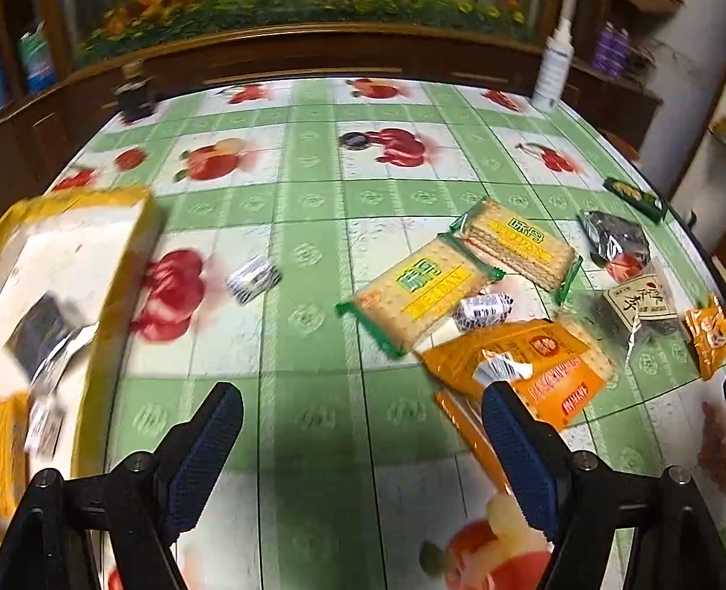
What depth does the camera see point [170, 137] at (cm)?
40 cm

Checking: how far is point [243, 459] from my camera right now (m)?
0.18 m

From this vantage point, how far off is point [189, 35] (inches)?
35 in

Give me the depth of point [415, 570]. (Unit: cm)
14 cm

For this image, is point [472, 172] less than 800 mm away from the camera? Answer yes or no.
yes

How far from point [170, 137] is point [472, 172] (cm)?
38 cm

